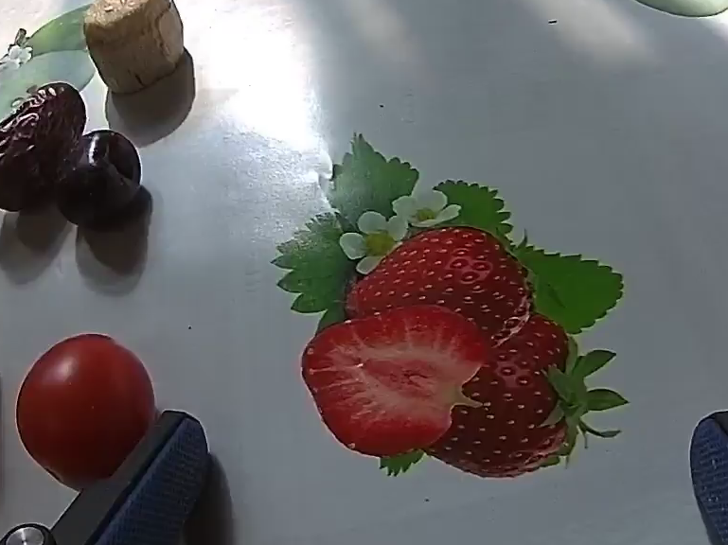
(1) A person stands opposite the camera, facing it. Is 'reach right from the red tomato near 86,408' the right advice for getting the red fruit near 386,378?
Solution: no
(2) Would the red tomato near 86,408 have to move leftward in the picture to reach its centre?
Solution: no
